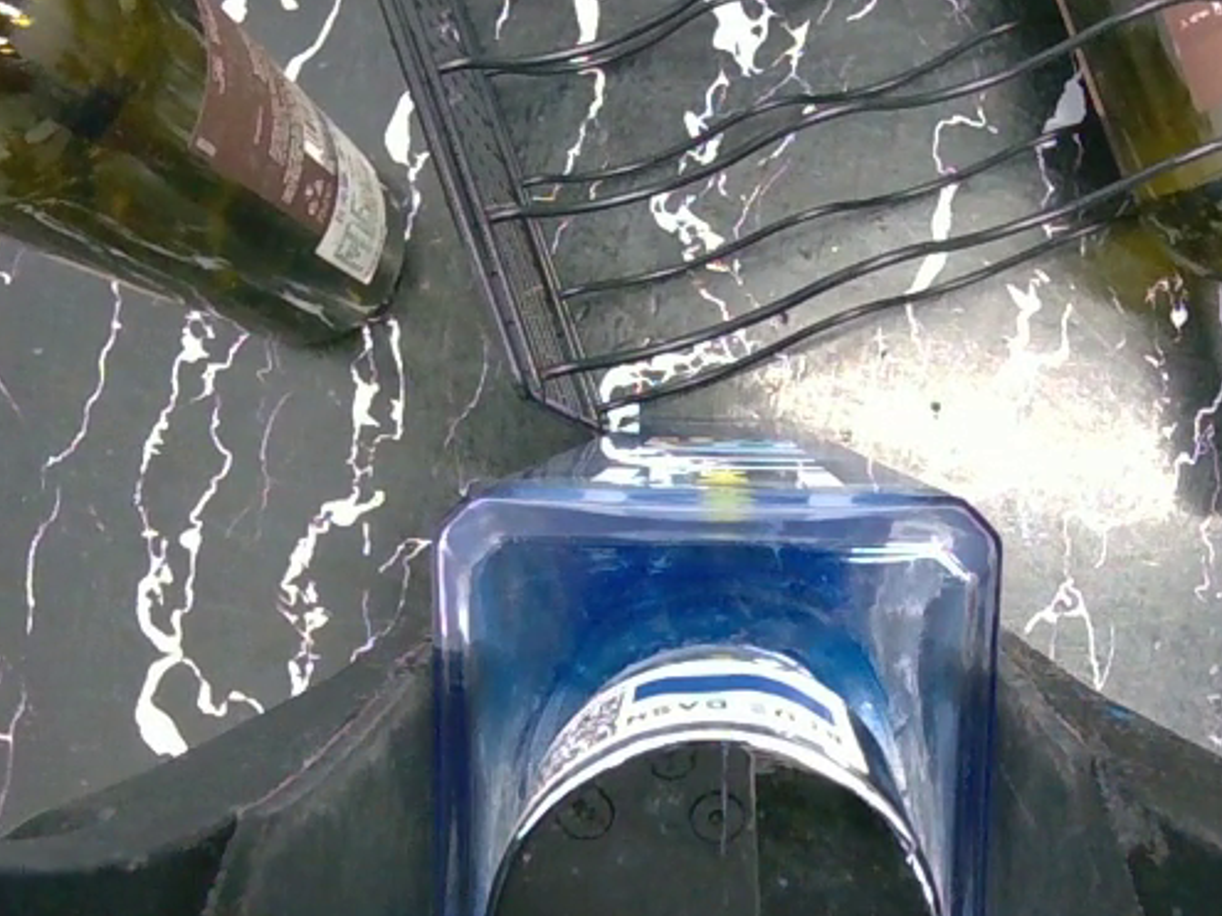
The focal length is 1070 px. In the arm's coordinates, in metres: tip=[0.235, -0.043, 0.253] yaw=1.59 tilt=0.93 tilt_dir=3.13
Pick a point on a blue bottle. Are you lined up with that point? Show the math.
Blue bottle: at (717, 598)
Where the gripper would land if lowered straight down: (714, 626)
Gap right in the picture ≈ 0.000 m
Gap up in the picture ≈ 0.005 m
Picture right, in the arm's axes = (cos(yaw), sin(yaw)) = (cos(1.59), sin(1.59)) = (-0.019, 1.000)
Picture up, in the arm's axes = (-sin(yaw), cos(yaw)) = (-1.000, -0.019)
Move = gap right * picture right + gap up * picture up = 0.000 * (-0.019, 1.000) + 0.005 * (-1.000, -0.019) = (-0.005, 0.000) m
Target = tip + move = (0.235, -0.043) + (-0.005, 0.000) = (0.230, -0.043) m
Distance to move = sqrt((-0.005)^2 + 0.000^2) = 0.005 m
Lined up (within 0.02 m)? 0.005 < 0.02, so yes
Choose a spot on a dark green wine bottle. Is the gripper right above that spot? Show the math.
Dark green wine bottle: at (1205, 70)
Where the gripper would land if lowered straight down: (714, 626)
Gap right in the picture ≈ 0.147 m
Gap up in the picture ≈ 0.151 m
Picture right, in the arm's axes = (cos(yaw), sin(yaw)) = (cos(1.59), sin(1.59)) = (-0.019, 1.000)
Picture up, in the arm's axes = (-sin(yaw), cos(yaw)) = (-1.000, -0.019)
Move = gap right * picture right + gap up * picture up = 0.147 * (-0.019, 1.000) + 0.151 * (-1.000, -0.019) = (-0.154, 0.144) m
Target = tip + move = (0.235, -0.043) + (-0.154, 0.144) = (0.081, 0.101) m
Distance to move = sqrt((-0.154)^2 + 0.144^2) = 0.211 m
Lined up (within 0.02 m)? 0.211 >= 0.02, so no
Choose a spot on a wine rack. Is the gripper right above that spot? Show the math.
Wine rack: at (652, 38)
Where the gripper would land if lowered straight down: (714, 626)
Gap right in the picture ≈ -0.018 m
Gap up in the picture ≈ 0.194 m
Picture right, in the arm's axes = (cos(yaw), sin(yaw)) = (cos(1.59), sin(1.59)) = (-0.019, 1.000)
Picture up, in the arm's axes = (-sin(yaw), cos(yaw)) = (-1.000, -0.019)
Move = gap right * picture right + gap up * picture up = -0.018 * (-0.019, 1.000) + 0.194 * (-1.000, -0.019) = (-0.194, -0.022) m
Target = tip + move = (0.235, -0.043) + (-0.194, -0.022) = (0.041, -0.065) m
Distance to move = sqrt((-0.194)^2 + (-0.022)^2) = 0.195 m
Lined up (within 0.02 m)? 0.195 >= 0.02, so no
